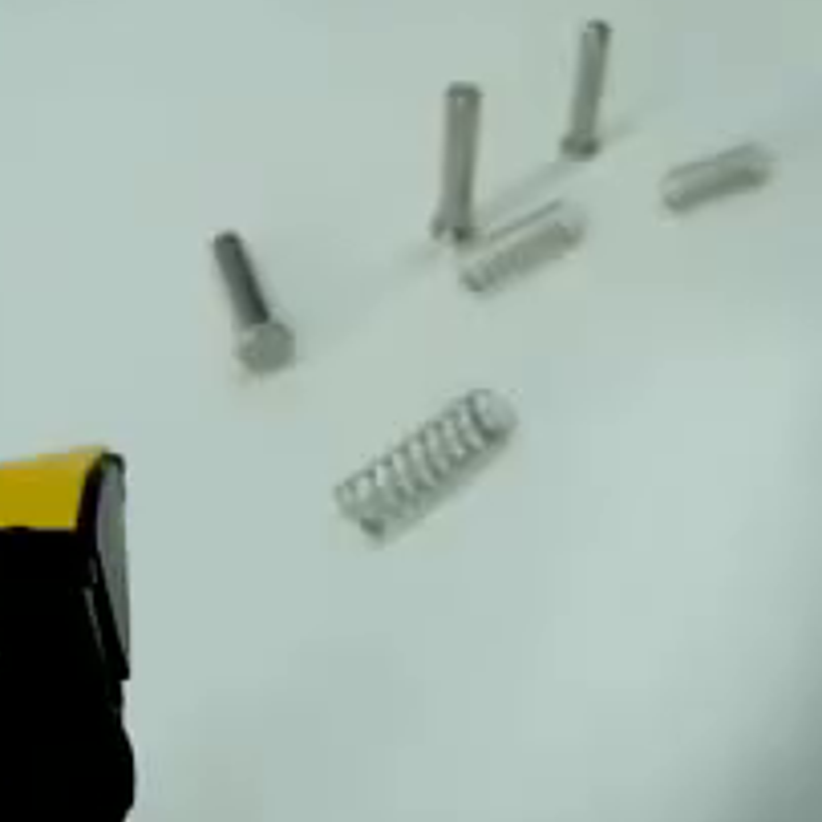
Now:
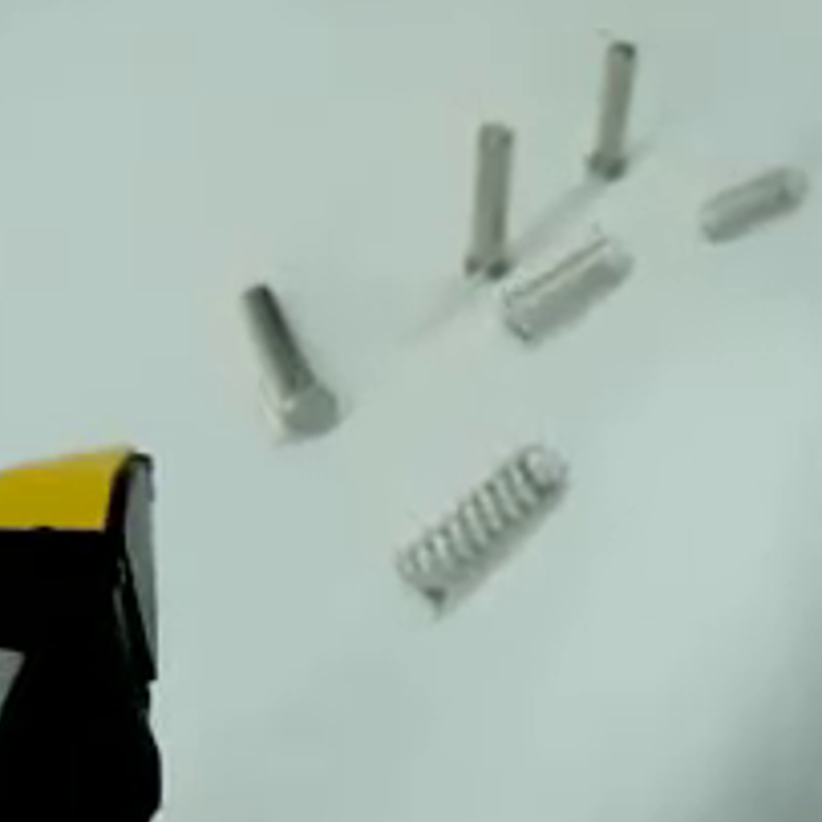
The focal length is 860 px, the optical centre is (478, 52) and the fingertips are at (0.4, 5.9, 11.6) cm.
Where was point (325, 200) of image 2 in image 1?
[297, 170]
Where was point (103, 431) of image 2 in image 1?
[78, 429]
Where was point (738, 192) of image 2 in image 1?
[703, 165]
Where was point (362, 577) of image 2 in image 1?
[309, 512]
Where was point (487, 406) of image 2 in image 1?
[440, 353]
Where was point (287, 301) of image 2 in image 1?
[253, 248]
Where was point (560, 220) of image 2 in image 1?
[530, 192]
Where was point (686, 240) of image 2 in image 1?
[650, 210]
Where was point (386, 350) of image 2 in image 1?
[346, 299]
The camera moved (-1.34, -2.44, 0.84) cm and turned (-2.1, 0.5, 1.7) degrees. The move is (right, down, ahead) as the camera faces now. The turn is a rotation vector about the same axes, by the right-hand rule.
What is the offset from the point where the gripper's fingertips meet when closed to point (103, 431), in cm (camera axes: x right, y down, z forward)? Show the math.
Match in image 1: (78, 429)
Lens distortion: too large to triangulate
Estimated depth ≈ 22.0 cm
Right of the camera ≈ -11.1 cm
Down from the camera ≈ 11.2 cm
Offset = (right, down, depth) − fingertips = (-11.1, 11.2, 22.0) − (0.4, 5.9, 11.6) = (-11.5, 5.3, 10.4) cm
If I closed now, would that point be between the fingertips? no
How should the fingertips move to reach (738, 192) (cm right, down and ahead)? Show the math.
Match in image 1: (703, 165)
Lens distortion: small
Corrected for the turn = (703, 165) rotated by (2.1, -0.5, -1.7) degrees = (697, 126)
Disparity in y = 126 − 192 = -66 px
Pixels from centre = 126 − 52 = 74 px
Depth = (focal length × move down − pixels from centre × move ahead) ÷ disparity = (860 × (-2.44) − 74 × 0.84) ÷ (-66) = (-2098.4 − 62.16) ÷ (-66) = -2160.56 ÷ (-66) = 32.7 cm
Right of the camera ≈ 10.3 cm
Down from the camera ≈ 5.5 cm
Offset = (right, down, depth) − fingertips = (10.3, 5.5, 32.7) − (0.4, 5.9, 11.6) = (9.9, -0.4, 21.1) cm
If I closed now, would that point be between the fingertips? no
